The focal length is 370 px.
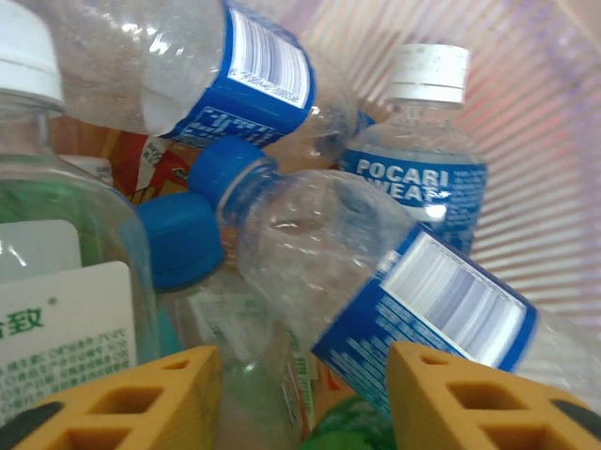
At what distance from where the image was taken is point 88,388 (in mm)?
70

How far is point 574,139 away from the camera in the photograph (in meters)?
0.14

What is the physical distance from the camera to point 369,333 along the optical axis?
0.326 feet

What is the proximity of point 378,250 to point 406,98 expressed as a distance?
78 mm

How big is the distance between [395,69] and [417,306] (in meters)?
0.10

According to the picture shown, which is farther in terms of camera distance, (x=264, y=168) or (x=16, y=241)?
(x=264, y=168)

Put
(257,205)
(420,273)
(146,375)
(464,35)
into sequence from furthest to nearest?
(464,35), (257,205), (420,273), (146,375)

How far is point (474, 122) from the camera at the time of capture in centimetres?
16.7

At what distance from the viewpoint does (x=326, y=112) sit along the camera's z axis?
15.2cm

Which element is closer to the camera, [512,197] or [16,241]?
[16,241]

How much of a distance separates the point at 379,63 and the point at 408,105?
0.03 metres

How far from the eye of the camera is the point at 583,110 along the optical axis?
135 millimetres

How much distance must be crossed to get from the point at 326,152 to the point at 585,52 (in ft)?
0.33

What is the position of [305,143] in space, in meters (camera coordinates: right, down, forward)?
(0.004, -0.034, 0.156)

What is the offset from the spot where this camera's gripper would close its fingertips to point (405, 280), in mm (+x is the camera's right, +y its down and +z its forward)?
(27, -20, 5)

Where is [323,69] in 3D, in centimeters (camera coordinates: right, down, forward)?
(1.1, -6.5, 15.4)

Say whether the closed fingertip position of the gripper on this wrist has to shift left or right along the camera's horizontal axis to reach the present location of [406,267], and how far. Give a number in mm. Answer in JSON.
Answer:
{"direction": "right", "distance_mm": 28}

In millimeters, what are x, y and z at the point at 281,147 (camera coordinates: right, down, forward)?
(-6, -32, 153)

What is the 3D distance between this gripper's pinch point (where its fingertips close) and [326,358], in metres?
0.02

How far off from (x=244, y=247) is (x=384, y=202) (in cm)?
4.8

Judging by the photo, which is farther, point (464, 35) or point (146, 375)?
point (464, 35)

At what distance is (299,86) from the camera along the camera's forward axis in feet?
0.45

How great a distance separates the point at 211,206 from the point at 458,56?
4.20 inches

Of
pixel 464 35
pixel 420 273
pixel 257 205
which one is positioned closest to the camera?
pixel 420 273

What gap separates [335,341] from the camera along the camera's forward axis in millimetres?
105

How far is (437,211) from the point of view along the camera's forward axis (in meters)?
0.14

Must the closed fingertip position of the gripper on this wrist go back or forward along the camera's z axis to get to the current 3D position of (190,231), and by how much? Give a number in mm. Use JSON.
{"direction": "forward", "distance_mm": 30}
